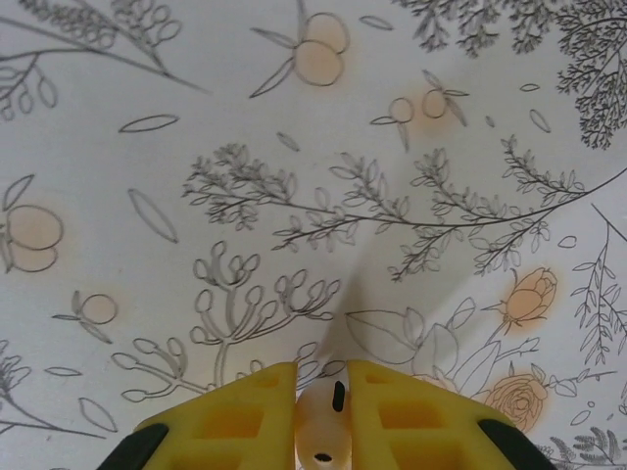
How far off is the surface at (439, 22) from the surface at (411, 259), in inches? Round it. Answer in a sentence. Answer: Between the surface at (411, 259) and the surface at (439, 22), the distance is 2 in.
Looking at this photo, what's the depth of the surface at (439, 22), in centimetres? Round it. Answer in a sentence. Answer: Seen from the camera, the surface at (439, 22) lies at a depth of 9 cm.
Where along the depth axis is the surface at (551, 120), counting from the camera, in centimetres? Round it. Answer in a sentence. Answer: The surface at (551, 120) lies at roughly 10 cm from the camera.
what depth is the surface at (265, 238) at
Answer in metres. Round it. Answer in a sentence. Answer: From the viewpoint of this photo, the surface at (265, 238) is 0.09 m away.
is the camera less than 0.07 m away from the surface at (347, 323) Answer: no
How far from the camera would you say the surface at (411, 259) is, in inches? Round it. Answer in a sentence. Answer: The distance from the camera to the surface at (411, 259) is 4 in.
